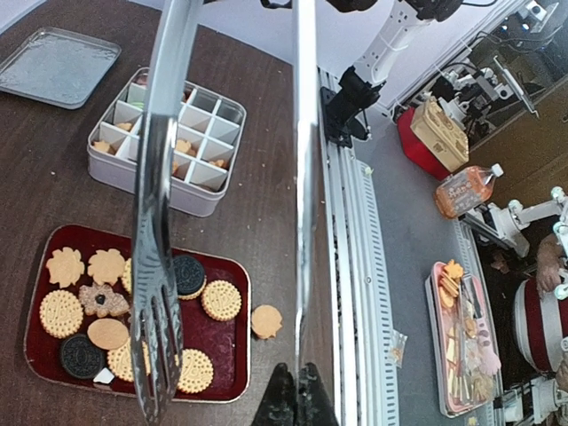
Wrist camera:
Between pixel (x=250, y=162) and pixel (x=57, y=242), the one more in the foreground is pixel (x=57, y=242).
The distance between the camera and pixel (x=196, y=250) comes out to 356 millimetres.
From the camera's viewpoint, the farther of pixel (x=174, y=201) and pixel (x=470, y=325) is pixel (x=470, y=325).
The distance between the lens and pixel (x=194, y=256) is 336 millimetres.
The estimated depth of pixel (x=515, y=114) from the camera is 2412 millimetres.
